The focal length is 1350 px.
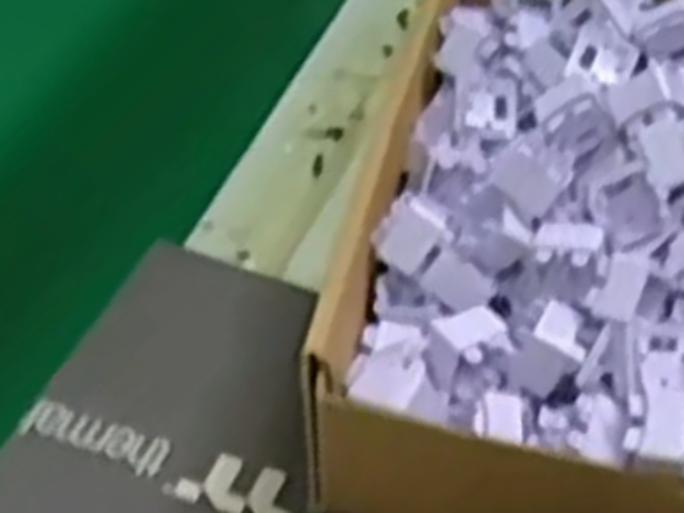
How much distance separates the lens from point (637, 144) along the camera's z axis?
0.385m

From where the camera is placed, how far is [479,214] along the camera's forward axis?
1.265 ft

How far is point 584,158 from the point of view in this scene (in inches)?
16.14

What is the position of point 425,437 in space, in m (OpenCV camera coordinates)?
(0.021, 0.046, 0.346)

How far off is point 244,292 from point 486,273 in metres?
0.097

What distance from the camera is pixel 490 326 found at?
0.376 metres

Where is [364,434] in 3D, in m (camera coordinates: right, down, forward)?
(0.006, 0.046, 0.350)

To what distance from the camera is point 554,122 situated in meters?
0.394

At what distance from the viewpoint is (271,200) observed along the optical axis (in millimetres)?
503

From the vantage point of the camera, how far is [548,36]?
43.4cm

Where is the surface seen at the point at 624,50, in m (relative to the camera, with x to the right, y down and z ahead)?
(0.088, -0.064, 0.411)

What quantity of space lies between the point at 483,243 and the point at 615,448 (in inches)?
2.99

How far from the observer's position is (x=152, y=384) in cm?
43.9

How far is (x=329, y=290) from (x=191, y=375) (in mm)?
89

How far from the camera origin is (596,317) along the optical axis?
0.364m
